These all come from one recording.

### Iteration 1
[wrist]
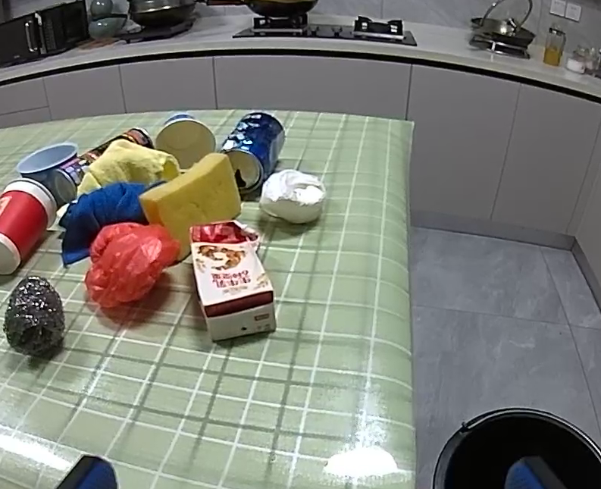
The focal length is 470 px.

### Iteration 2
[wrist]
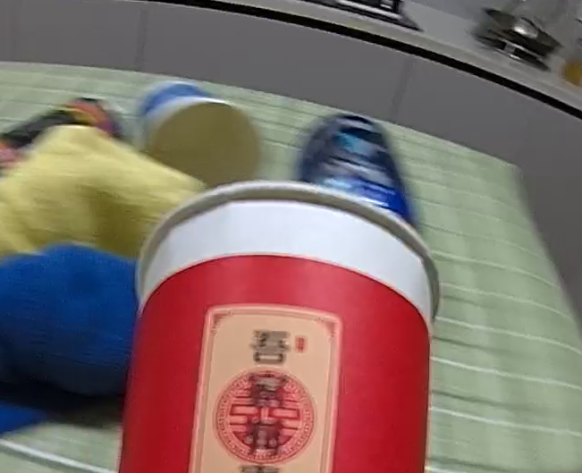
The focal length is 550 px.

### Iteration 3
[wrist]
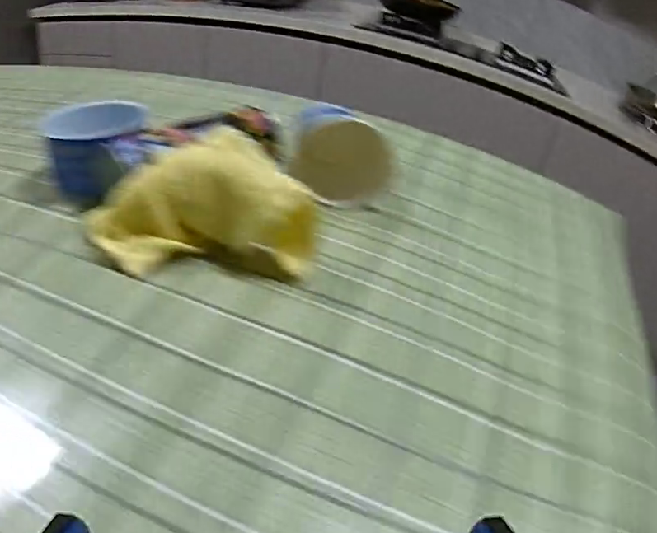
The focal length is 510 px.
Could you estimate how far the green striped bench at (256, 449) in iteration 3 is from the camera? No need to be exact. 190 mm.
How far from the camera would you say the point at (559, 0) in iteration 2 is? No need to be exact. 1784 mm.

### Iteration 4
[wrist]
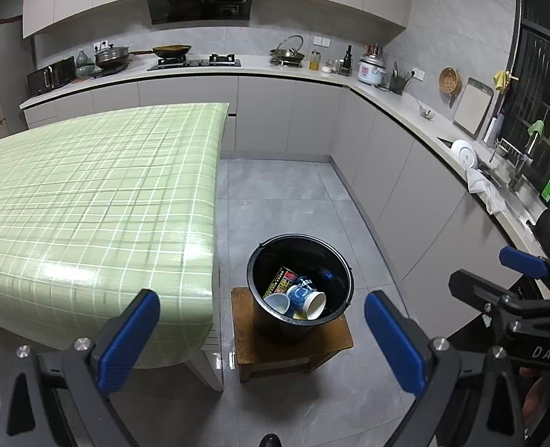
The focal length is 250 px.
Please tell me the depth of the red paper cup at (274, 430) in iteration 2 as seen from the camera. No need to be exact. 74 mm.
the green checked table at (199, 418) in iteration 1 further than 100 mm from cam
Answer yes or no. Yes.
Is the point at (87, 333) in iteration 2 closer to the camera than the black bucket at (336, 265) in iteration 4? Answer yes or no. Yes.
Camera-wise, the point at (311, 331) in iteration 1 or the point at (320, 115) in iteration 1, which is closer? The point at (311, 331) in iteration 1.
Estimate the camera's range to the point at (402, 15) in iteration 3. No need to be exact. 1682 mm.
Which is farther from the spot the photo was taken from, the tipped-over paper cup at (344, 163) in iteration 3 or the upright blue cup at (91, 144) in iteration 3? The tipped-over paper cup.
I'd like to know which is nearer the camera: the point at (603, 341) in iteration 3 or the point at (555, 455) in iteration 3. The point at (555, 455) in iteration 3.
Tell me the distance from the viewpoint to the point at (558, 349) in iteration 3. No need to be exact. 283 mm.
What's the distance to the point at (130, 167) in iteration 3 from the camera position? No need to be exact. 282 mm.
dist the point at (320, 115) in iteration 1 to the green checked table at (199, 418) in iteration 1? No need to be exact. 564 mm.
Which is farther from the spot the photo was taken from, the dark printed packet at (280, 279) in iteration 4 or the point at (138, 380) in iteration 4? The point at (138, 380) in iteration 4.
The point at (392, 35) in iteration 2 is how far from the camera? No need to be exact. 1507 mm.
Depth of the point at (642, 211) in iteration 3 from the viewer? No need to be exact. 1477 mm.
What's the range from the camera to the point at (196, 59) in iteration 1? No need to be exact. 1764 mm.
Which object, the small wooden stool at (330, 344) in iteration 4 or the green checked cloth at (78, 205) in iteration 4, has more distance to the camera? The small wooden stool.
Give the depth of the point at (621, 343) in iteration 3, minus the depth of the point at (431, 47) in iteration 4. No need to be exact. -948 mm.
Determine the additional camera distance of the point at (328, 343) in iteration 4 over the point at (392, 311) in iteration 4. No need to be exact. 558 mm.
